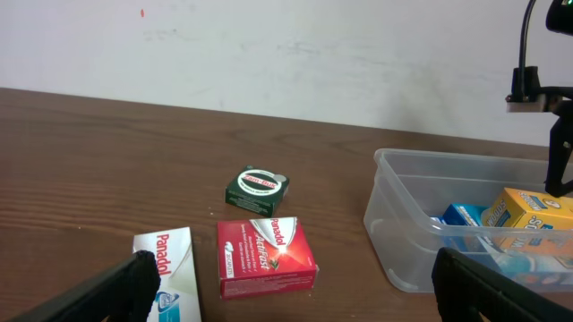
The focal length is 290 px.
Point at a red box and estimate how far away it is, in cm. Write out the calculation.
Pixel: (267, 265)
Edge pixels: (219, 260), (310, 252)
Span in the image = √((310 − 219)² + (260 − 252)²) = 91 px
True span ≈ 8.5 cm
Depth = focal length × true span / span in the image = 290 × 8.5 / 91 = 27.1 cm
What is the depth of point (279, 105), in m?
0.61
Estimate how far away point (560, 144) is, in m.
0.30
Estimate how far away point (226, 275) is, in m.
0.24
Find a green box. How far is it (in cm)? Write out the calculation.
Pixel: (257, 189)
Edge pixels: (231, 180), (281, 198)
Span in the image = √((281 − 231)² + (198 − 180)²) = 53 px
True span ≈ 6.7 cm
Depth = focal length × true span / span in the image = 290 × 6.7 / 53 = 36.7 cm
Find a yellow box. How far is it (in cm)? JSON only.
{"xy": [524, 209], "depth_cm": 29.9}
